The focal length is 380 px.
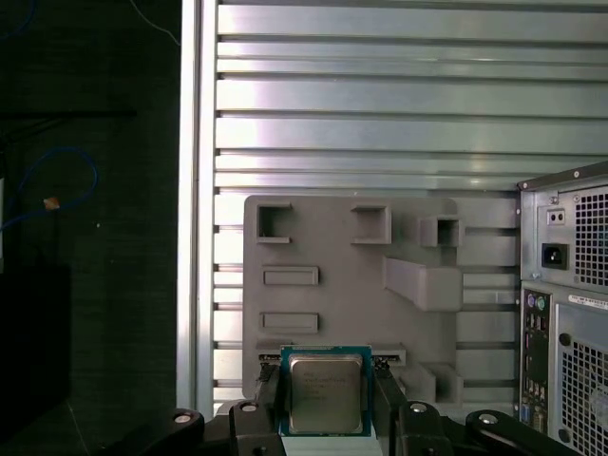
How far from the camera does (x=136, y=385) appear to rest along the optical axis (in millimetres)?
1223

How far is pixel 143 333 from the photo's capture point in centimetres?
122.7

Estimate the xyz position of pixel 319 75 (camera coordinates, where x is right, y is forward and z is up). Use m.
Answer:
(0.016, 0.393, 0.165)

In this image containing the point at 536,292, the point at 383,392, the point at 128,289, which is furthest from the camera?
the point at 128,289

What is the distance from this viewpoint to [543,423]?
0.344 meters

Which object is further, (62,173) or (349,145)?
(62,173)

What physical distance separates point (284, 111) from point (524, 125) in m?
0.255

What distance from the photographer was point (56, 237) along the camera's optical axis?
4.033 ft

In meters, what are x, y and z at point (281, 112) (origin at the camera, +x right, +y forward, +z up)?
(-0.024, 0.392, 0.125)

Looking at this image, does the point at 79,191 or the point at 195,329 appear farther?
the point at 79,191

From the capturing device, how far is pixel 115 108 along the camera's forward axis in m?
1.239

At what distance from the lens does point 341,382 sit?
0.150m

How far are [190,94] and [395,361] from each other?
338 mm

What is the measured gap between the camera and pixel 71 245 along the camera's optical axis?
48.44 inches

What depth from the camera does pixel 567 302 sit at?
1.032 feet

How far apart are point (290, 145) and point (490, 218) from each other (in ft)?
0.733

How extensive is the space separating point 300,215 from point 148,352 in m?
1.067
